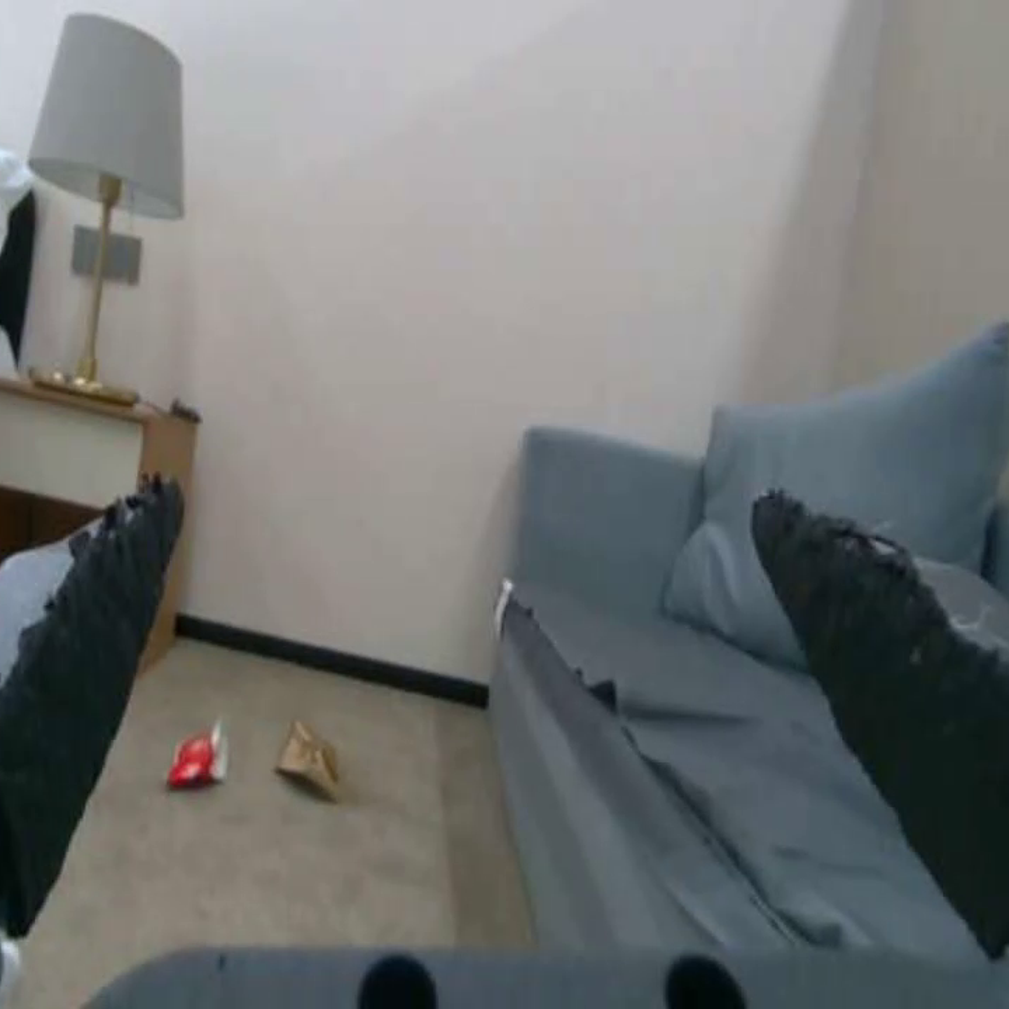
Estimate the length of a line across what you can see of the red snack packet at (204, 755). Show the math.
Actual size ~ 8.9 cm
Edge pixels: (172, 765), (225, 749)
Apparent size = sqrt((225 - 172)**2 + (765 - 749)**2) = 55 px
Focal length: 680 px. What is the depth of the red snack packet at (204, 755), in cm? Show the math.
Distance from the camera = focal length * actual size / apparent size = 680 * 8.9 / 55 = 110.0 cm
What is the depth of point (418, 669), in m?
1.827
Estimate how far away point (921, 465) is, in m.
1.116
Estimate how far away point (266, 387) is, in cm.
180.6
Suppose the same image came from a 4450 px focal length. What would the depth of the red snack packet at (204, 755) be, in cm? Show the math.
Distance from the camera = focal length * actual size / apparent size = 4450 * 8.9 / 55 = 720.1 cm
